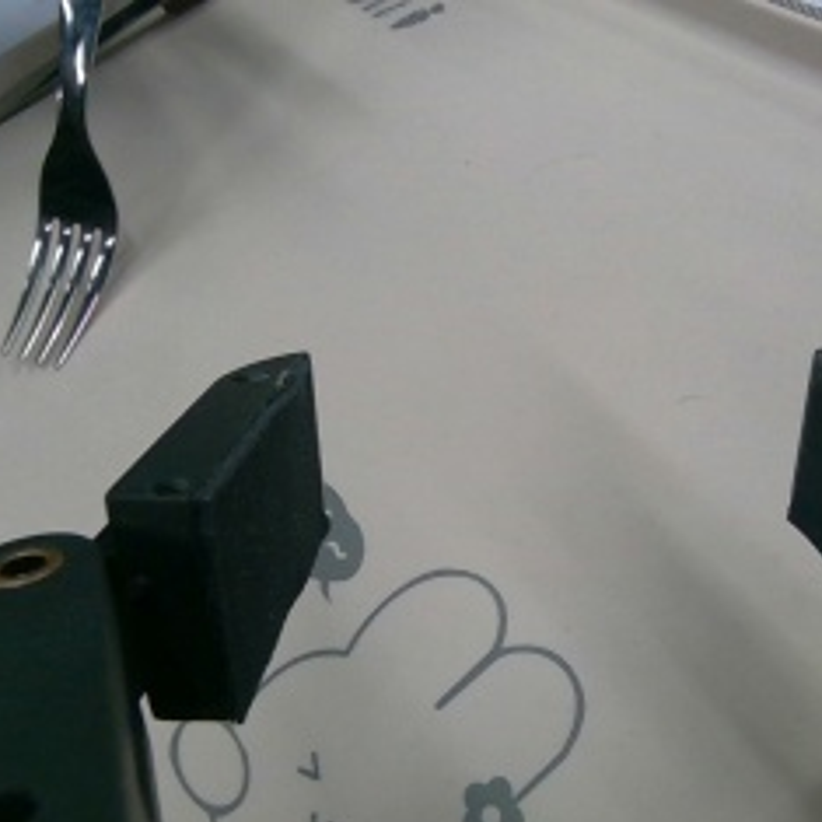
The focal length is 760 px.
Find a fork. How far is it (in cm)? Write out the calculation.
Position in the image: (71, 253)
Endpoints: (38, 178), (111, 190)
Size in the image = √((111 - 38)² + (190 - 178)²) = 74 px
True size ≈ 2.3 cm
Depth = focal length × true size / size in the image = 760 × 2.3 / 74 = 23.6 cm
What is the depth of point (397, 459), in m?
0.175
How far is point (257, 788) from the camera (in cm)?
14.5
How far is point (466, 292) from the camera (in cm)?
19.6
